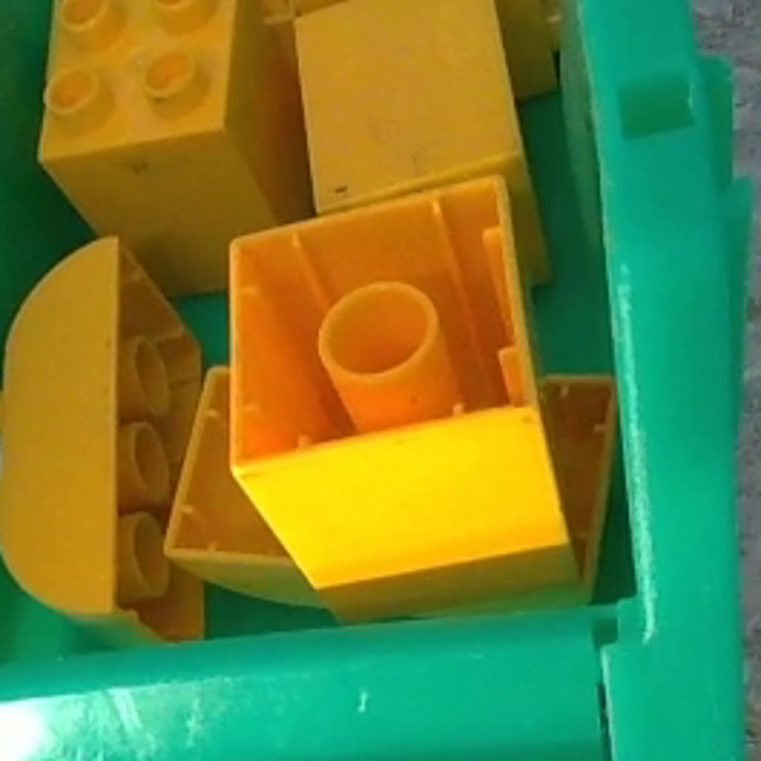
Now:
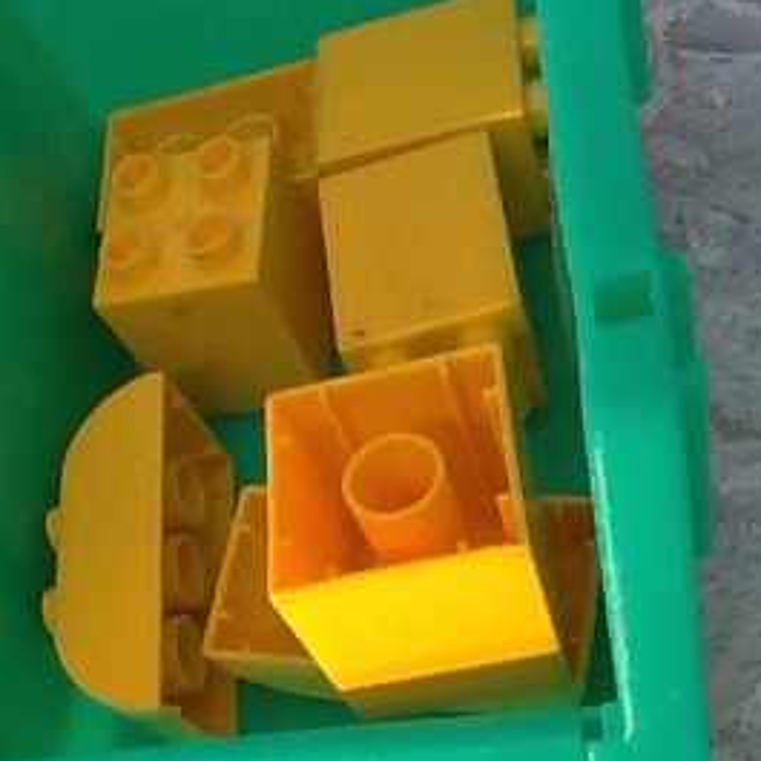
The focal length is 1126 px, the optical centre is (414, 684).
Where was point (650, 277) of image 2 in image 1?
[687, 79]
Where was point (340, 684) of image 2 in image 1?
[317, 581]
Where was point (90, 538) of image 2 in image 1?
[35, 422]
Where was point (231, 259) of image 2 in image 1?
[194, 105]
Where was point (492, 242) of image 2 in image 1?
[491, 85]
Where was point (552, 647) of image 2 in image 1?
[560, 539]
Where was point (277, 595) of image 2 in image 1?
[240, 468]
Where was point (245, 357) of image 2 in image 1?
[212, 222]
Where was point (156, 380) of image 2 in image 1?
[110, 246]
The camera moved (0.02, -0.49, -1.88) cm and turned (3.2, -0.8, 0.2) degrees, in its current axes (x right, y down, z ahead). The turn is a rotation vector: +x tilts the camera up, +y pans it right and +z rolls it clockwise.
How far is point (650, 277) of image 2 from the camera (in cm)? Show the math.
In image 1: (687, 79)
Lens distortion: small
Without the rotation = (687, 79) rotated by (-3.2, 0.8, -0.2) degrees = (694, 155)
Disparity in y = 155 − 277 = -122 px
Pixels from centre = 155 − 684 = -529 px
Depth = (focal length × move down − pixels from centre × move ahead) / disparity = (1126 × (-0.49) − (-529) × (-1.88)) / (-122) = (-551.74 − 994.52) / (-122) = -1546.26 / (-122) = 12.7 cm
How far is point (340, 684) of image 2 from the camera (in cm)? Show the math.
In image 1: (317, 581)
Lens distortion: small
Without the rotation = (317, 581) rotated by (-3.2, 0.8, -0.2) degrees = (333, 645)
Disparity in y = 645 − 684 = -39 px
Pixels from centre = 645 − 684 = -39 px
Depth = (focal length × move down − pixels from centre × move ahead) / disparity = (1126 × (-0.49) − (-39) × (-1.88)) / (-39) = (-551.74 − 73.32) / (-39) = -625.06 / (-39) = 16.0 cm
